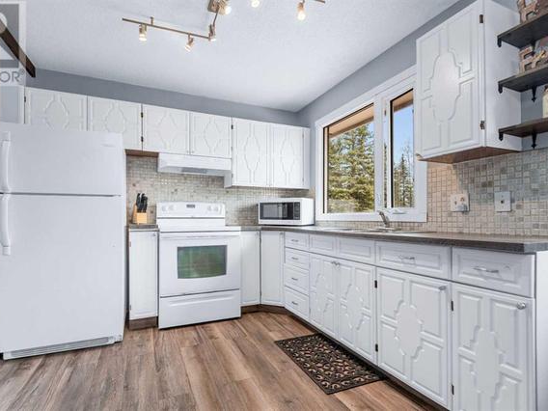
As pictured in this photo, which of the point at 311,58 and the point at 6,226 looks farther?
the point at 311,58

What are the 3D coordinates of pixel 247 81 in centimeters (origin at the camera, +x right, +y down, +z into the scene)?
(-30, -137, 330)

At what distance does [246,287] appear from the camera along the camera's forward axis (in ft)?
10.8

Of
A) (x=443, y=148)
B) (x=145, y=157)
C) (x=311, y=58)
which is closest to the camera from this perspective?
(x=443, y=148)

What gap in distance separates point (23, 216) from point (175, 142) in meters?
1.54

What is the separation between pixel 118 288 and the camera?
2.48 metres

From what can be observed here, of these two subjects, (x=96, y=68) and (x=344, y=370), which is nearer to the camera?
(x=344, y=370)

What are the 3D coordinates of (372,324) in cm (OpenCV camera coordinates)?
(65, 79, 201)

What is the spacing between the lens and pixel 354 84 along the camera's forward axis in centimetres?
314

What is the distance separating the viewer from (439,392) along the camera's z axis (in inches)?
62.1

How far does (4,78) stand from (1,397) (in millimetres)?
2526

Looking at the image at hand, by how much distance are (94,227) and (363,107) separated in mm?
2755

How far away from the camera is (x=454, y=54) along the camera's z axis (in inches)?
71.8

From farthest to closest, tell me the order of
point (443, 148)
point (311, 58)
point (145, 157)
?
point (145, 157)
point (311, 58)
point (443, 148)

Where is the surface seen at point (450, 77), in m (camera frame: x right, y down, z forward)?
(1.06, -0.77, 1.85)

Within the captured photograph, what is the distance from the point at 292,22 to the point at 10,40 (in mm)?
2373

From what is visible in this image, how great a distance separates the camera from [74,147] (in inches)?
91.7

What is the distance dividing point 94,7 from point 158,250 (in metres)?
2.03

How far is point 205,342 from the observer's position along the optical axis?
2.51m

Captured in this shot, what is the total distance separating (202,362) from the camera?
217 centimetres

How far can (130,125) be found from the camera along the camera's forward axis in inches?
120

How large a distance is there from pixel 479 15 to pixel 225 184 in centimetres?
278
